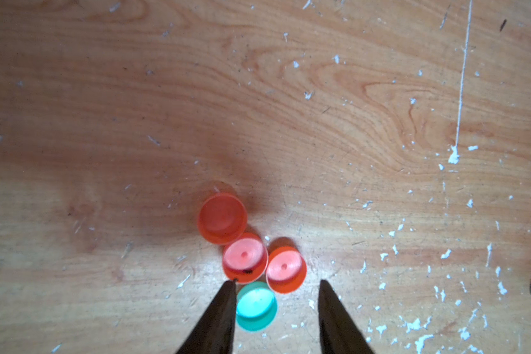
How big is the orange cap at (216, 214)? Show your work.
Actual size: about 2.7 cm
Opposite edges: (204, 202), (239, 236)
Size in the image = sqrt((239 - 204)^2 + (236 - 202)^2) = 49 px
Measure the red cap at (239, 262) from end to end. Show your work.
Actual size: about 2.7 cm
Opposite edges: (225, 273), (264, 246)
Size in the image = sqrt((264 - 225)^2 + (273 - 246)^2) = 47 px
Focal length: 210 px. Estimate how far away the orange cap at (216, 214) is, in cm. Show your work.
Distance from the camera = focal length * actual size / size in the image = 210 * 2.7 / 49 = 11.6 cm
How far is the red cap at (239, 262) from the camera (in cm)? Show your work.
Distance from the camera = focal length * actual size / size in the image = 210 * 2.7 / 47 = 12.1 cm
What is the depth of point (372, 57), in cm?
13.5
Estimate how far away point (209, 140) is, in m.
0.115
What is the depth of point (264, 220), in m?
0.129
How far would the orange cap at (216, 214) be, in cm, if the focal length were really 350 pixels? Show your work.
Distance from the camera = focal length * actual size / size in the image = 350 * 2.7 / 49 = 19.3 cm
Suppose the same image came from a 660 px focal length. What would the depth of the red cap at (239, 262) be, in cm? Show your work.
Distance from the camera = focal length * actual size / size in the image = 660 * 2.7 / 47 = 37.9 cm
